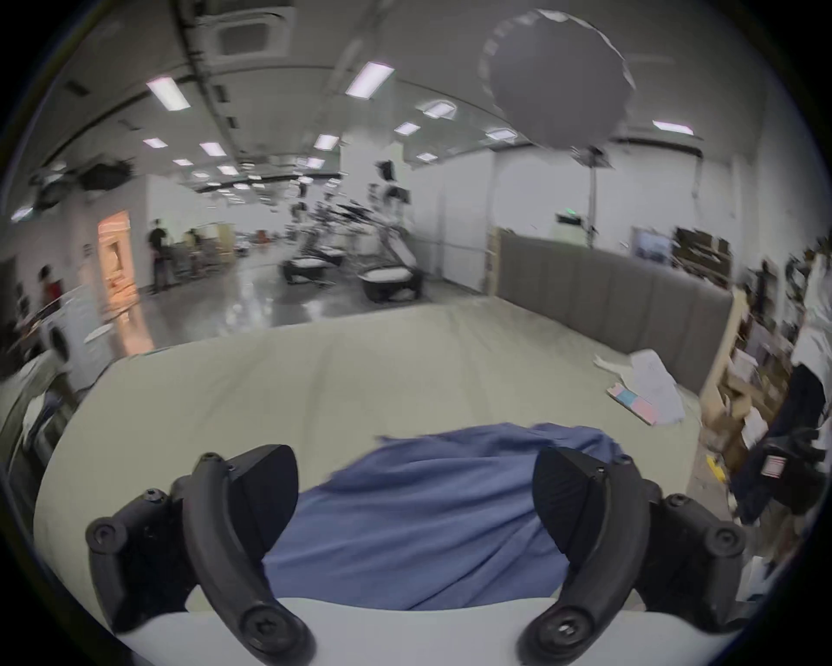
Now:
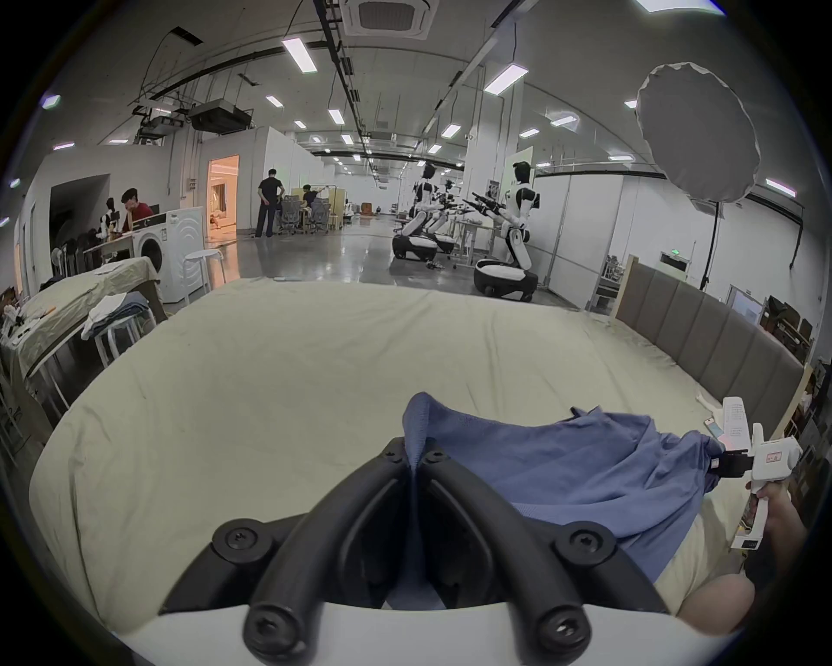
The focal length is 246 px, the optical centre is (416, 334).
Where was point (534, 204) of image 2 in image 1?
[404, 201]
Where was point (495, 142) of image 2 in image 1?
[371, 145]
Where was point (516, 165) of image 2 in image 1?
[382, 165]
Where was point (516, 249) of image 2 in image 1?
[395, 248]
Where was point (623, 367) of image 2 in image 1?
[487, 358]
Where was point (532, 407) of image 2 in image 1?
[336, 450]
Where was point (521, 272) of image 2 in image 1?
[405, 270]
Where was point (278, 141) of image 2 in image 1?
[161, 186]
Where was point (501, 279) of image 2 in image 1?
[384, 283]
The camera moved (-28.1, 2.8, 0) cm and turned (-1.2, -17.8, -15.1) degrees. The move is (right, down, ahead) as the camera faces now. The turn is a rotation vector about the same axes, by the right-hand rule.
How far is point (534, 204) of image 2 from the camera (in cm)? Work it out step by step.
Same point in image 1: (404, 201)
Lens distortion: too large to triangulate
Depth by eye: about 221.3 cm
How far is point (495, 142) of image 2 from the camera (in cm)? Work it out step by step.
Same point in image 1: (371, 145)
Lens distortion: too large to triangulate
Depth by eye: about 468.9 cm
